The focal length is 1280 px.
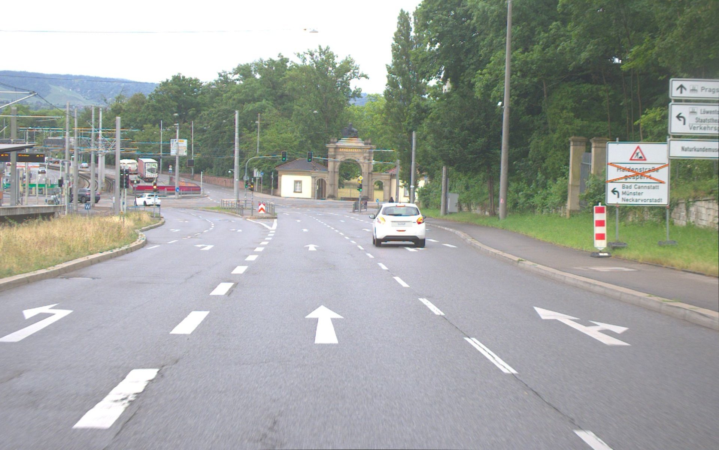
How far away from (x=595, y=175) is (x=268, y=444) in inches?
2064

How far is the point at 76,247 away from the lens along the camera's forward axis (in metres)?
31.3

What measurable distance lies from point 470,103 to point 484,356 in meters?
65.6

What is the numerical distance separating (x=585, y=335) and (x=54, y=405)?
748 centimetres

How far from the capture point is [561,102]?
7245 cm

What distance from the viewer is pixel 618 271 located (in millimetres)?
26605

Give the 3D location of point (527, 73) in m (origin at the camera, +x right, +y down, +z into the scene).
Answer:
(9.19, -7.84, 69.16)

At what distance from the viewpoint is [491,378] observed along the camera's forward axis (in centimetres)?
1117

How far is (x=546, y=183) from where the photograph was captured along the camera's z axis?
68811 mm

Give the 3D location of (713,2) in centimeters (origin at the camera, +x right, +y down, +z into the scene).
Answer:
(1140, -693, 4109)

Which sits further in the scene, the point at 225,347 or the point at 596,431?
the point at 225,347

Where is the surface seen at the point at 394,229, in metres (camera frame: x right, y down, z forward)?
(1.20, 0.29, 41.71)

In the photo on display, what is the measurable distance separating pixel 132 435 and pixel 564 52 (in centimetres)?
6282

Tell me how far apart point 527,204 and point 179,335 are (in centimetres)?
5888

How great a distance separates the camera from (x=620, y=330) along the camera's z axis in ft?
51.4

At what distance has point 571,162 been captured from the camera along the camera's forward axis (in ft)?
229

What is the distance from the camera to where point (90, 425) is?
868cm

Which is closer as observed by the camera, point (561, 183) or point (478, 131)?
point (561, 183)

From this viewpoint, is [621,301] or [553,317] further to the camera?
[621,301]

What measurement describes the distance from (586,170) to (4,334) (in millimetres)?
47628

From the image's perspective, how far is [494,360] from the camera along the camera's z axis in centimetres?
1275

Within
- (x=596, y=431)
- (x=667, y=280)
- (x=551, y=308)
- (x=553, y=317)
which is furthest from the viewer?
(x=667, y=280)

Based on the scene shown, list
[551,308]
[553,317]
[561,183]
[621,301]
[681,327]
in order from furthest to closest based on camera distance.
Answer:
[561,183]
[621,301]
[551,308]
[553,317]
[681,327]
